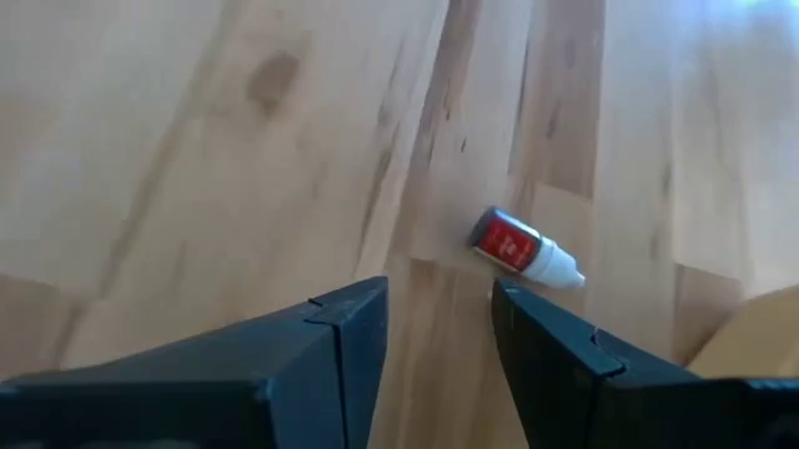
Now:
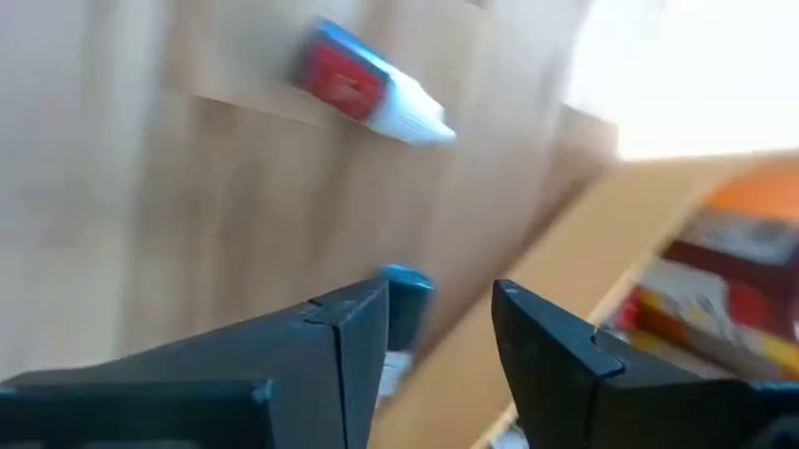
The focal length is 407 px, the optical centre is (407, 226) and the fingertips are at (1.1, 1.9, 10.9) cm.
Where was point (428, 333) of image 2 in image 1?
out of view
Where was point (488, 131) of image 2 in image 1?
[612, 281]
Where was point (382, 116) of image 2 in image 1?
[534, 267]
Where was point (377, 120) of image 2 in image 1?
[530, 270]
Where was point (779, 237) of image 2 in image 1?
out of view
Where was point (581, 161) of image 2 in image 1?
[707, 311]
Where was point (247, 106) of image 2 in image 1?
[443, 264]
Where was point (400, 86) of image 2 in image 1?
[545, 244]
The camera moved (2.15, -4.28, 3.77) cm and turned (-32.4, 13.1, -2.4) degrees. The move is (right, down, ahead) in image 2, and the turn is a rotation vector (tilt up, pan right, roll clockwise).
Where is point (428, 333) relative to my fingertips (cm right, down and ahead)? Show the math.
Match in image 1: out of view, so can't triangulate
Depth ≈ 15.1 cm
Right of the camera = (x − centre x) × depth ÷ focal length = (428 − 407) × 15.1 ÷ 407 = 0.8 cm
Down from the camera = (y − centre y) × depth ÷ focal length = (333 − 226) × 15.1 ÷ 407 = 4.0 cm
Offset = (right, down, depth) − fingertips = (0.8, 4.0, 15.1) − (1.1, 1.9, 10.9) = (-0.3, 2.1, 4.2) cm
If I closed now, would that point be between the fingertips? no
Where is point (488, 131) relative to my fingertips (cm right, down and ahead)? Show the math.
Match in image 1: (612, 281)
Lens distortion: small
Corrected for the turn = (612, 281) rotated by (32.4, -13.1, 2.4) degrees = (518, 51)
Shift in y = 51 − 131 = -80 px
Pixels from centre = 51 − 226 = -175 px
Depth = (focal length × move down − pixels from centre × move ahead) ÷ shift = (407 × (-4.28) − (-175) × 3.77) ÷ (-80) = (-1741.96 − (-659.75)) ÷ (-80) = -1082.21 ÷ (-80) = 13.5 cm
Right of the camera = (x − centre x) × depth ÷ focal length = (488 − 407) × 13.5 ÷ 407 = 2.7 cm
Down from the camera = (y − centre y) × depth ÷ focal length = (131 − 226) × 13.5 ÷ 407 = -3.2 cm
Offset = (right, down, depth) − fingertips = (2.7, -3.2, 13.5) − (1.1, 1.9, 10.9) = (1.6, -5.1, 2.6) cm
If I closed now, would that point be between the fingertips? no
